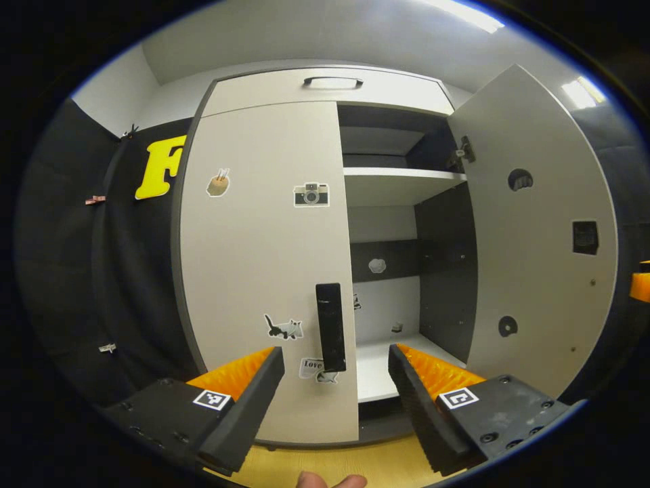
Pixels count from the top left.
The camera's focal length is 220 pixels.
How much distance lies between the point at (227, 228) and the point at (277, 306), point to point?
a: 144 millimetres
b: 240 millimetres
a
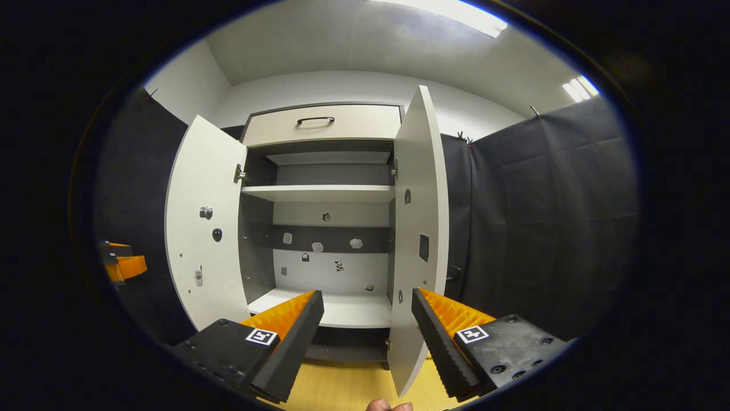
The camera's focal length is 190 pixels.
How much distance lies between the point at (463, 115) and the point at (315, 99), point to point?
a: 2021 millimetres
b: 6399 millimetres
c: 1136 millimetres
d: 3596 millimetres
c
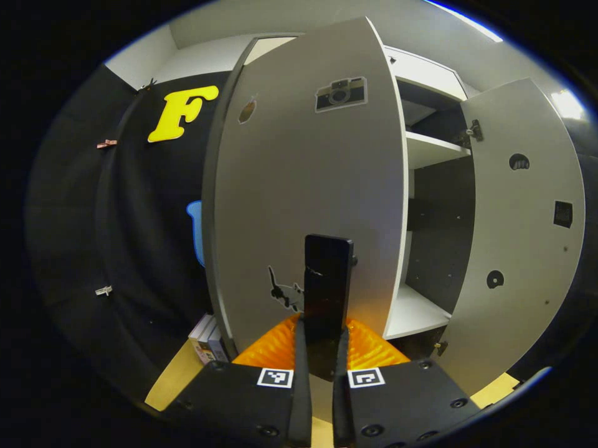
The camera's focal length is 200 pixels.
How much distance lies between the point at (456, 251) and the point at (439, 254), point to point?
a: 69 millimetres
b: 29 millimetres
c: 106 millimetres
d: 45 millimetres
a
